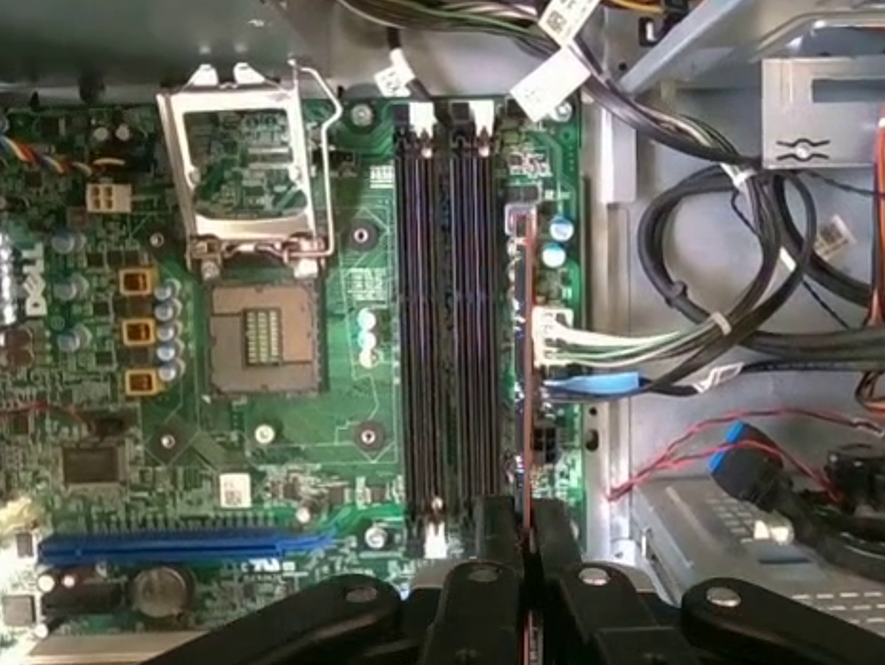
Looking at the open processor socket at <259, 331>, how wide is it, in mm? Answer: 40 mm
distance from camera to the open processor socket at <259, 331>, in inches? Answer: 10.9 in
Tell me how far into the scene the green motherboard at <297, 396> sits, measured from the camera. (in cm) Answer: 28.1 cm
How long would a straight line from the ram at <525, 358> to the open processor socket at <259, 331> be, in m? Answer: 0.099 m
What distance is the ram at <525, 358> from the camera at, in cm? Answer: 26.7 cm
